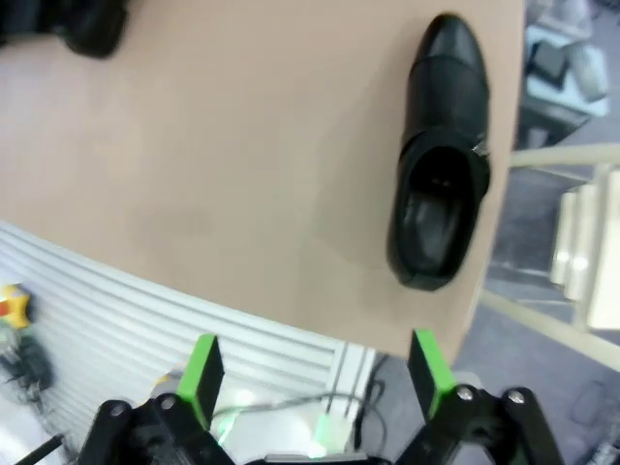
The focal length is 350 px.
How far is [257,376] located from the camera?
545 mm

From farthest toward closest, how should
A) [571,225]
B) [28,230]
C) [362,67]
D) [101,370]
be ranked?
[571,225], [101,370], [28,230], [362,67]

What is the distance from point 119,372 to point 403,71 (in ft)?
2.340

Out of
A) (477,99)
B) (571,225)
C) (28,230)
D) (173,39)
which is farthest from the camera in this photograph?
(571,225)

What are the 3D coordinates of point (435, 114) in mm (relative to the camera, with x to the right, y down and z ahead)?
(103, -103, 265)

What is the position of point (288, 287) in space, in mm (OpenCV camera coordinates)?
(-23, 51, 379)

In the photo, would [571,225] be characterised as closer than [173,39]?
No

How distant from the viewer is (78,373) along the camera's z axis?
25.07 inches

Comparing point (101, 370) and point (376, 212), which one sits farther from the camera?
point (101, 370)

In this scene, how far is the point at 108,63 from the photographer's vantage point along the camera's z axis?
395 mm

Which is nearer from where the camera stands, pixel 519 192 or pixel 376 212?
pixel 376 212

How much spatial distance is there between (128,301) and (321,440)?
0.418 m

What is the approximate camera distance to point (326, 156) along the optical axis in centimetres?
35.6

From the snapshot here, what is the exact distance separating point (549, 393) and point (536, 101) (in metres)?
1.193

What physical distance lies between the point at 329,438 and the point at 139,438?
521 millimetres

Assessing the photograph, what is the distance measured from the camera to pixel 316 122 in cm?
35.4

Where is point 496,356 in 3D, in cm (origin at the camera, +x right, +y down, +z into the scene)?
(72.3, 45.1, 118.5)

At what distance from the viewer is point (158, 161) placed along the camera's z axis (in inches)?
15.47

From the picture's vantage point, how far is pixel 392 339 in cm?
36.3

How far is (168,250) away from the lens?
1.319 feet

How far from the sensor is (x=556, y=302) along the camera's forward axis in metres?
1.127

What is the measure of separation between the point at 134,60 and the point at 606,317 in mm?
911

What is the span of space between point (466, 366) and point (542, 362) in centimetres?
34.3
